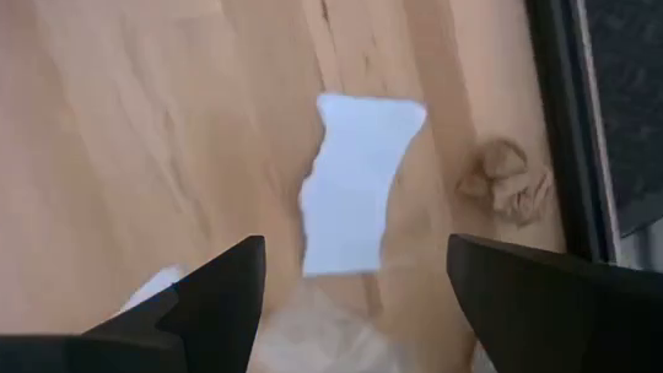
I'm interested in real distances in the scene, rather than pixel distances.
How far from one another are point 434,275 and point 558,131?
12.5 cm

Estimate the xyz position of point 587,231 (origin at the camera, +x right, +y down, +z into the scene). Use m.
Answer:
(0.170, 0.030, 0.268)

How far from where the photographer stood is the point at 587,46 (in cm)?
25.3

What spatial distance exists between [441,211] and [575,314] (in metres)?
0.196

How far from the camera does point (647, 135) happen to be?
21.72 inches

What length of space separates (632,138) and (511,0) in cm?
41.8

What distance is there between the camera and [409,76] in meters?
0.242

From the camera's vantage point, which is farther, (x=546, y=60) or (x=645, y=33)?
(x=645, y=33)

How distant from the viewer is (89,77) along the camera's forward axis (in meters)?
0.199

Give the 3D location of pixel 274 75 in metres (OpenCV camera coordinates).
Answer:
(-0.032, -0.063, 0.222)

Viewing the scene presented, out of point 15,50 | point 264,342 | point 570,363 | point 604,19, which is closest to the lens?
point 570,363

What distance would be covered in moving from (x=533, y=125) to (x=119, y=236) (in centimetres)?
26.4

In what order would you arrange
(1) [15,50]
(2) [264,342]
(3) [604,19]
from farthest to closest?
(3) [604,19], (2) [264,342], (1) [15,50]

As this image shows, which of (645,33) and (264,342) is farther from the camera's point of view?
(645,33)

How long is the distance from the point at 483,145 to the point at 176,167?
0.619 ft

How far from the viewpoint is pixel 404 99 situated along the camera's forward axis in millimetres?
243

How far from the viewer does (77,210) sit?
0.205m

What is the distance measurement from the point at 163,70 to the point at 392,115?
13.2 cm

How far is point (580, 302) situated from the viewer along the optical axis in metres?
0.064

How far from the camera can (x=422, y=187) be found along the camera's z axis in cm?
25.3

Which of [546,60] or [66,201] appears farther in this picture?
[546,60]

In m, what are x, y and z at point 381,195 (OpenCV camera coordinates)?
(0.030, 0.006, 0.246)

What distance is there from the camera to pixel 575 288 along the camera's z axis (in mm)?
64
